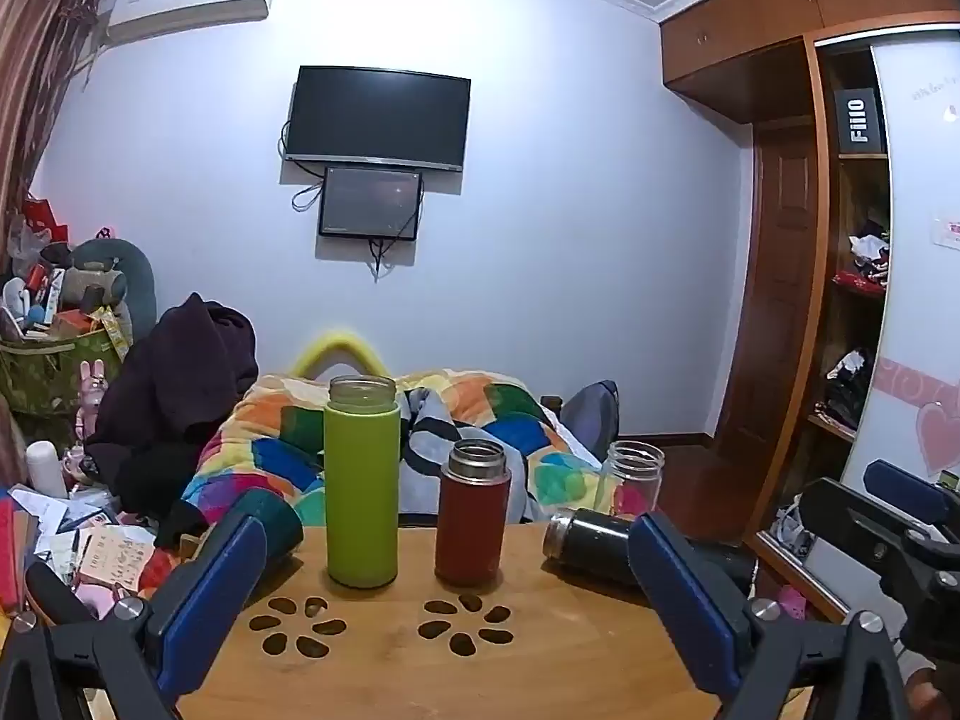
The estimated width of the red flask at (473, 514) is 6 centimeters.
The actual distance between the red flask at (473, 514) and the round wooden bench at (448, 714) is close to 17 centimeters.
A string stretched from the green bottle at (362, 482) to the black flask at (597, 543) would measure 22 centimeters.
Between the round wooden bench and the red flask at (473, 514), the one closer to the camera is the round wooden bench.
